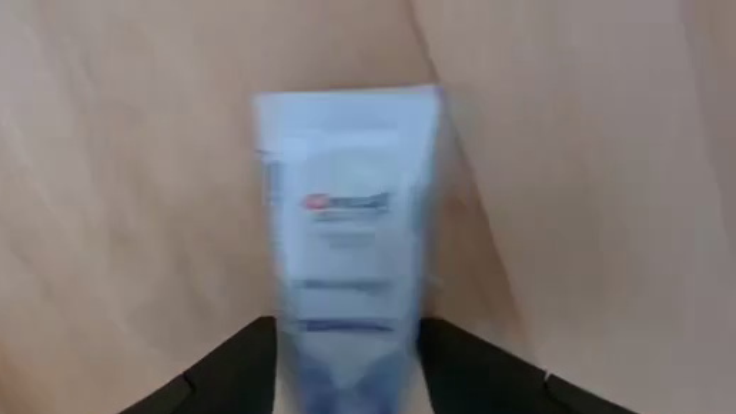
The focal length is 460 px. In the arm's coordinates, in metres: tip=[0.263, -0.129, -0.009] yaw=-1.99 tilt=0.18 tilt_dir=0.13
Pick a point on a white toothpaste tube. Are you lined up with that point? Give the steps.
White toothpaste tube: pixel (347, 241)
Going straight down, the gripper lands at: (353, 342)
Gap right in the picture: about -0.002 m
Gap up in the picture: about 0.026 m
Picture right, in the arm's axes = (cos(yaw), sin(yaw)) = (cos(-1.99), sin(-1.99)) = (-0.407, -0.913)
Picture up, in the arm's axes = (-sin(yaw), cos(yaw)) = (0.913, -0.407)
Move = gap right * picture right + gap up * picture up = -0.002 * (-0.407, -0.913) + 0.026 * (0.913, -0.407) = (0.025, -0.009) m
New position = tip + move = (0.263, -0.129) + (0.025, -0.009) = (0.288, -0.138) m
Distance to move = sqrt(0.025^2 + (-0.009)^2) = 0.027 m
Lined up (within 0.02 m)? 0.027 >= 0.02, so no
